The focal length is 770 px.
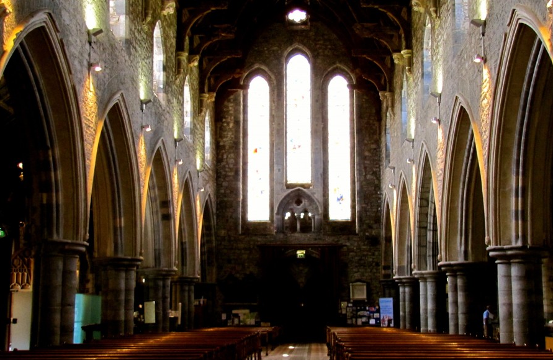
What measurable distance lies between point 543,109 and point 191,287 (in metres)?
17.0

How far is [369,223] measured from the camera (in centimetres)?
3186

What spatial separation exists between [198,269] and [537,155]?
54.2ft

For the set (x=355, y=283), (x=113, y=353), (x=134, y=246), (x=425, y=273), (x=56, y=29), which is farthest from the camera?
(x=355, y=283)

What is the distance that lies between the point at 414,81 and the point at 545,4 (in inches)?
512

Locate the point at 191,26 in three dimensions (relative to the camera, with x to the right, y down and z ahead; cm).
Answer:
(-279, -503, 2544)

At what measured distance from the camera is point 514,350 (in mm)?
10704

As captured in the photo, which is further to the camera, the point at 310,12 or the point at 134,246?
the point at 310,12

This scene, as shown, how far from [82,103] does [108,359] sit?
6.54 m

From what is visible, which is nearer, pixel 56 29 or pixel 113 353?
pixel 113 353

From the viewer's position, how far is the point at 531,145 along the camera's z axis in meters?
13.9

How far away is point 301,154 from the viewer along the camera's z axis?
32561 millimetres

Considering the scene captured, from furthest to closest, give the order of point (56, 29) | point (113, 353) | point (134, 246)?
point (134, 246)
point (56, 29)
point (113, 353)

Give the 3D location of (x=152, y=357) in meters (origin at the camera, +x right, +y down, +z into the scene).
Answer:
(-1.60, 2.29, 9.95)

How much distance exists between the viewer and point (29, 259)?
2153cm

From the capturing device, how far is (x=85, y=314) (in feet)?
78.3

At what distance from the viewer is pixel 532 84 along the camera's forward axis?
1307cm

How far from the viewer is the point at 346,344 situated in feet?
41.7

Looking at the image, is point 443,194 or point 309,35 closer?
point 443,194

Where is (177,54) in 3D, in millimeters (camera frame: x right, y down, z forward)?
(-3159, -4004, 24858)

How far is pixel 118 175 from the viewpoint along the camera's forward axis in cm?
1840

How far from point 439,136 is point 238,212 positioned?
14254 millimetres

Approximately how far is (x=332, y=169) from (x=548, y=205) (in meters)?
18.5
